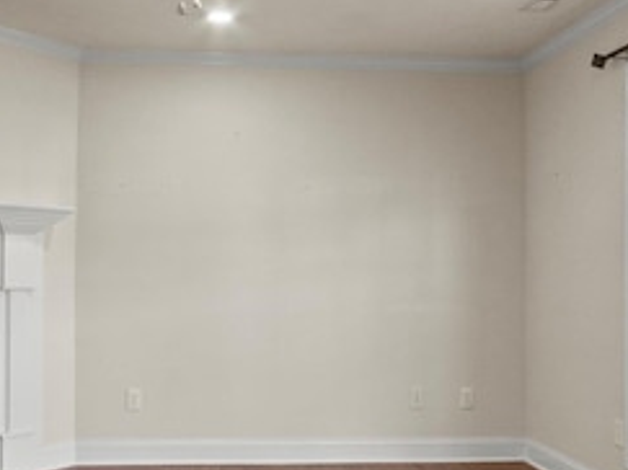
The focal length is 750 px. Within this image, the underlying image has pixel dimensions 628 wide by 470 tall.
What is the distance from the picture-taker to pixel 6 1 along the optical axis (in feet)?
12.3

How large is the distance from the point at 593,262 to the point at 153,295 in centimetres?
252

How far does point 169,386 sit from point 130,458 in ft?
1.65

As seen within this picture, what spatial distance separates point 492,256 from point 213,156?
192 centimetres

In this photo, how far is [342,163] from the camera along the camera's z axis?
4.97 m

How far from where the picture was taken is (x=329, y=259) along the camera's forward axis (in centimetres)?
491

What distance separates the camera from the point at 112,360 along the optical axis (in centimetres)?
457

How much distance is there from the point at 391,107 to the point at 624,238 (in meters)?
1.69

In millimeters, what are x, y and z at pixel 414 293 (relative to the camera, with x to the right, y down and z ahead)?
(611, 376, 4995)

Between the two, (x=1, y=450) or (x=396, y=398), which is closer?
(x=1, y=450)

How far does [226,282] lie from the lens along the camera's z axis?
4.76 meters

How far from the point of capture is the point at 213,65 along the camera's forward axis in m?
4.79

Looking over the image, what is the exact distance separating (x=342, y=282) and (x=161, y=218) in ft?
4.04

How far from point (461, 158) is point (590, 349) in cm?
146

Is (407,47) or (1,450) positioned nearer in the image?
(1,450)

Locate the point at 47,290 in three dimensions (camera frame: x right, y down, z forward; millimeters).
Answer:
(-1621, 335, 4364)

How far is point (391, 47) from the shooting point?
15.8 feet

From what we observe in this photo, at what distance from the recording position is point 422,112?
200 inches

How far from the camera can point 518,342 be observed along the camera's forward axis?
5.09 metres

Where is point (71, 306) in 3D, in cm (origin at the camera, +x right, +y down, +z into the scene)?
(-152, 44, 451)

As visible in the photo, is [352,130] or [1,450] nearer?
[1,450]
